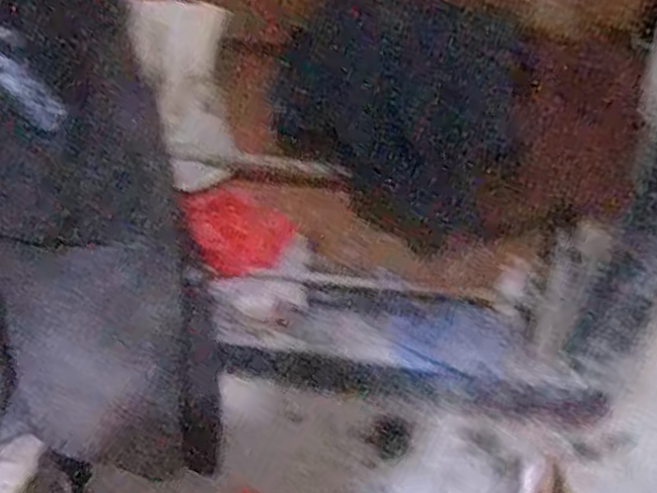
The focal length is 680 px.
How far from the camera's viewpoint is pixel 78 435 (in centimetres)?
71.7

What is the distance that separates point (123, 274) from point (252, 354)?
16.9cm

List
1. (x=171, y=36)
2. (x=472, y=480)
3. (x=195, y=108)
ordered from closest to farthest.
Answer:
(x=171, y=36) < (x=195, y=108) < (x=472, y=480)

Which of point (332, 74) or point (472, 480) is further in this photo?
point (472, 480)

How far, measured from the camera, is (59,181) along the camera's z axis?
649 mm

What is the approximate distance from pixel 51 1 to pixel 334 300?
0.42 m

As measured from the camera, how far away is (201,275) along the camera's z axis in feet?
2.47

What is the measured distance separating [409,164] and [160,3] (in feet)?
1.08

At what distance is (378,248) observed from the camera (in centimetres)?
80.7

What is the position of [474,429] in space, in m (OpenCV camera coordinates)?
(0.164, 0.208, 0.781)

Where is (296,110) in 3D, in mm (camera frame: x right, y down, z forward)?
(-35, -144, 733)

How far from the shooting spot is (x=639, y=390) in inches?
30.04

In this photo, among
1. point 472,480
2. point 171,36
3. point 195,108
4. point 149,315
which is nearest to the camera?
point 171,36

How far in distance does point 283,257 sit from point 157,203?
0.527ft

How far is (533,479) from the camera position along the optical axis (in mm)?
764

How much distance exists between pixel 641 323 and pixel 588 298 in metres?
0.06

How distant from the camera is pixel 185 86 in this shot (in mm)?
648

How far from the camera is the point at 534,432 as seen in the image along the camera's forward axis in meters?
0.80

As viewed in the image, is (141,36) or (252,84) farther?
(252,84)

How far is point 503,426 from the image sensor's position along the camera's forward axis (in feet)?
2.57

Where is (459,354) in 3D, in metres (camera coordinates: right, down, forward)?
(0.146, 0.122, 0.781)

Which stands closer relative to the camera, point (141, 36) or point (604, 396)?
point (141, 36)

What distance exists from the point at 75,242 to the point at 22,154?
0.343 ft
